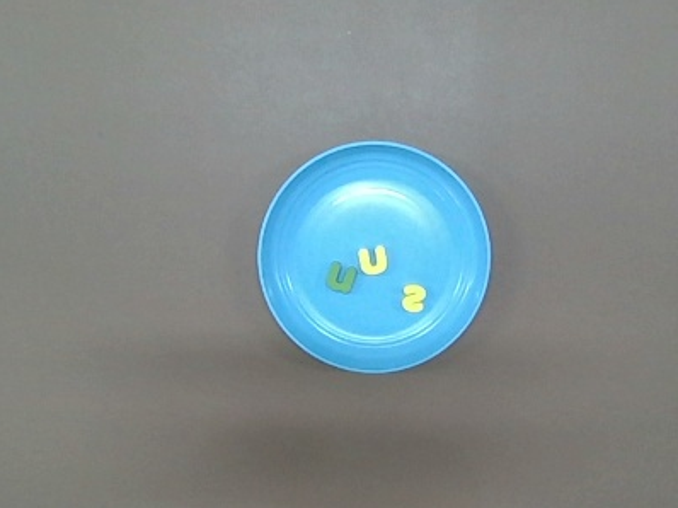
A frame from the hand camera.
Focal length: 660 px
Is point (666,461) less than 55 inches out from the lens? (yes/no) yes
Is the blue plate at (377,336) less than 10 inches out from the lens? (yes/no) no
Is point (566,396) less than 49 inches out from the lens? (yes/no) yes
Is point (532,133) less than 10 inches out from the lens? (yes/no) no
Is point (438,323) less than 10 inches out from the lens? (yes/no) no
